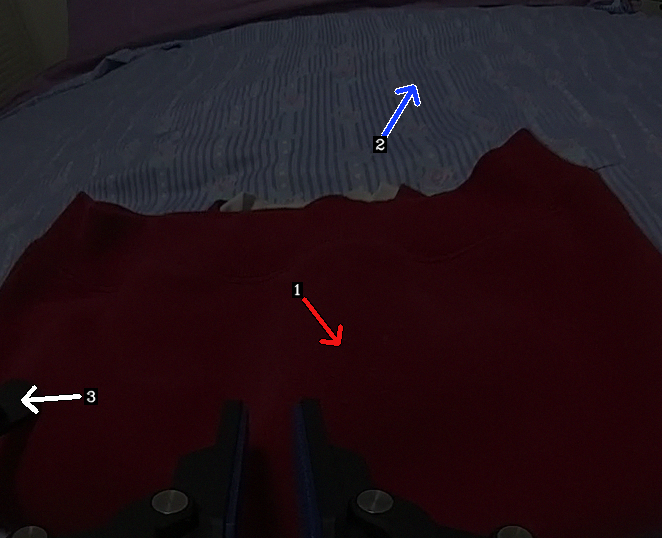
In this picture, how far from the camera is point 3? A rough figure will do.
150 millimeters
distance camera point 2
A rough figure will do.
418 millimeters
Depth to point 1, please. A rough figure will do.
155 millimeters
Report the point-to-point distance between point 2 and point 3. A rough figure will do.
405 millimeters
